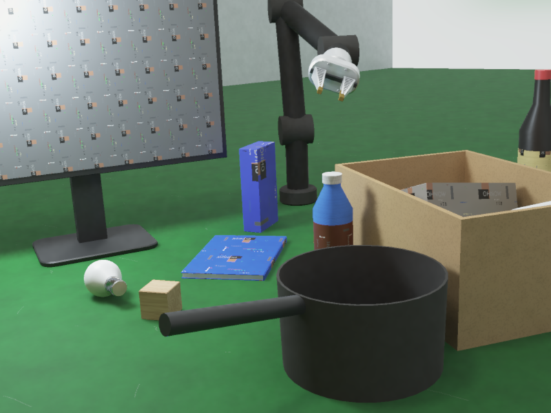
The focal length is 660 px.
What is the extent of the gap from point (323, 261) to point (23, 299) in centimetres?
50.1

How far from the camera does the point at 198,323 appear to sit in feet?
2.037

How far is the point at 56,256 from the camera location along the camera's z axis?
121.7 cm

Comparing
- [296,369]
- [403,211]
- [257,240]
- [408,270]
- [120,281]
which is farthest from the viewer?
[257,240]

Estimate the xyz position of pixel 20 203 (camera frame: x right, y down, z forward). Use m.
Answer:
(-0.650, -0.008, 1.677)

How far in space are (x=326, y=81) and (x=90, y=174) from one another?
483 mm

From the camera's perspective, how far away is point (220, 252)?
3.914 feet

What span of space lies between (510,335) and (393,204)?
23.4 cm

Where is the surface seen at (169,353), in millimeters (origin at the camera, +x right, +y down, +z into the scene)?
(-137, 189, 845)

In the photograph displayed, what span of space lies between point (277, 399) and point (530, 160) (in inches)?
31.21

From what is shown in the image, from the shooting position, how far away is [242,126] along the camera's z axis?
2.877 metres

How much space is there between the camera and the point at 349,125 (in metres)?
2.772

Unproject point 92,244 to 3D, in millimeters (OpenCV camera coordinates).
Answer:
(-356, 73, 1281)

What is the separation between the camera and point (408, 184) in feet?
3.836

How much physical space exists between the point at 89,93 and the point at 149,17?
18.5 cm

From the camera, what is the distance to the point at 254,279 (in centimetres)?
108.1

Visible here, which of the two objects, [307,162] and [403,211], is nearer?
[403,211]

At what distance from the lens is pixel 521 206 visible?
1.058 meters

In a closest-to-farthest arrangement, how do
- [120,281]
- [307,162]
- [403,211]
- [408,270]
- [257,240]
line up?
[408,270], [403,211], [120,281], [257,240], [307,162]

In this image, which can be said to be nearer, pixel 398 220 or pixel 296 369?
pixel 296 369

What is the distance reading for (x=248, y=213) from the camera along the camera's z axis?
1.336 meters

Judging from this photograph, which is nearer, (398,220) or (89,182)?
(398,220)

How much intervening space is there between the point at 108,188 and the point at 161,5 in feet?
2.255
